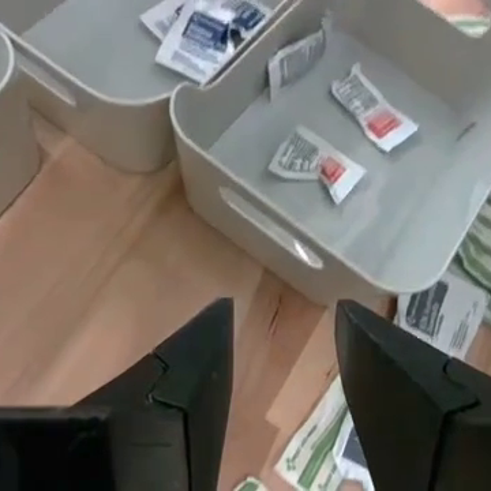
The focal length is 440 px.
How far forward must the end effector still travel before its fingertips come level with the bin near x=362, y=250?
6.0 inches
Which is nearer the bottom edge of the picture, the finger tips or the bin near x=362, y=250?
the finger tips
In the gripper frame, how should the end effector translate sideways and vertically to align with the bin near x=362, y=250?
right by 2.3 inches, down by 1.4 inches
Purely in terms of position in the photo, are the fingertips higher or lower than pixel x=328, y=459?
higher
